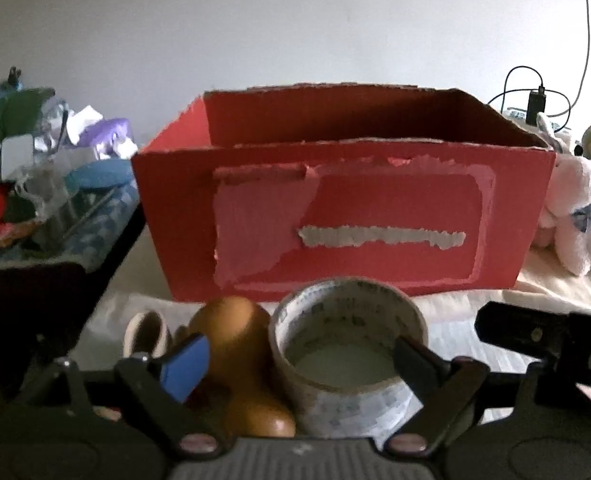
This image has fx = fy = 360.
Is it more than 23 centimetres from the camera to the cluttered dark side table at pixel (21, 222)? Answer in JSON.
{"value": true}

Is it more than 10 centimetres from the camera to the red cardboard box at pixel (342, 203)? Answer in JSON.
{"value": true}

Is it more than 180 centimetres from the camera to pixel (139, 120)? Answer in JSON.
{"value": false}

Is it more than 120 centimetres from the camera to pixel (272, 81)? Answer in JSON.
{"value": false}

